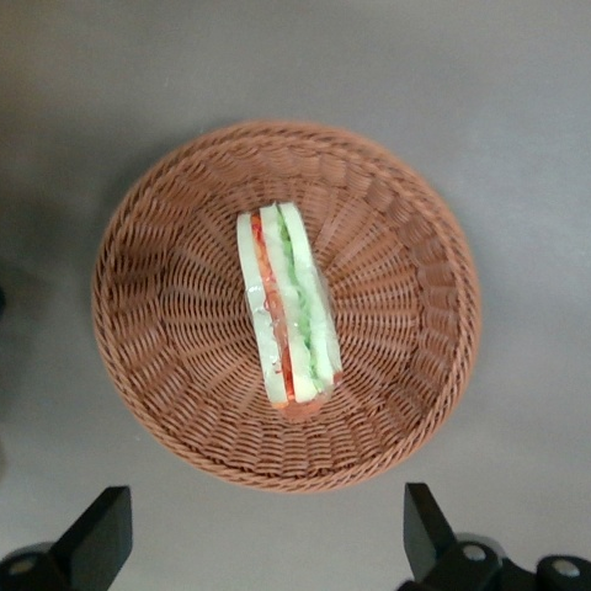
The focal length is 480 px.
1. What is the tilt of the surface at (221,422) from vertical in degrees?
35°
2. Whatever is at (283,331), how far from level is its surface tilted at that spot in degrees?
42°
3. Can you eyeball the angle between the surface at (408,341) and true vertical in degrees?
81°
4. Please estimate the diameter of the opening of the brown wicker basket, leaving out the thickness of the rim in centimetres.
27.3 centimeters
